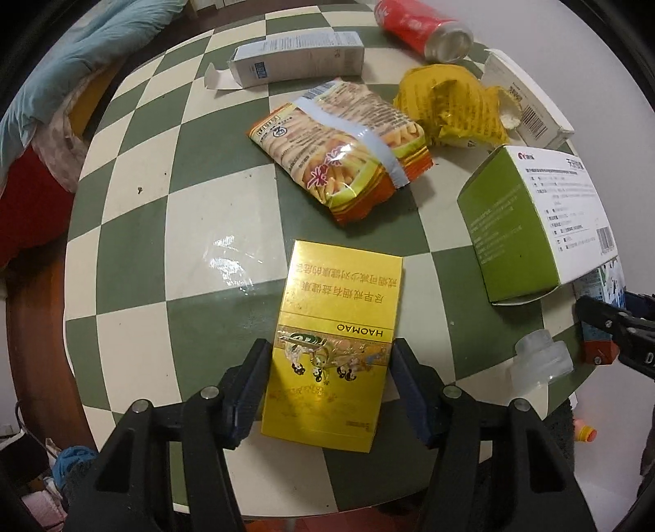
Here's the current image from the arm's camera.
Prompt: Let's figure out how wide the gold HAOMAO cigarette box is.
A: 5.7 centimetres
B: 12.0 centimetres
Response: A

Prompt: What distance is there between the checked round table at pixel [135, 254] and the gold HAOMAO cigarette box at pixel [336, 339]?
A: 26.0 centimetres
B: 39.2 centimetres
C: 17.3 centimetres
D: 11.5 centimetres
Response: C

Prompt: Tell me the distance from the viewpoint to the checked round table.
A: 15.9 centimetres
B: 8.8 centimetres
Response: A

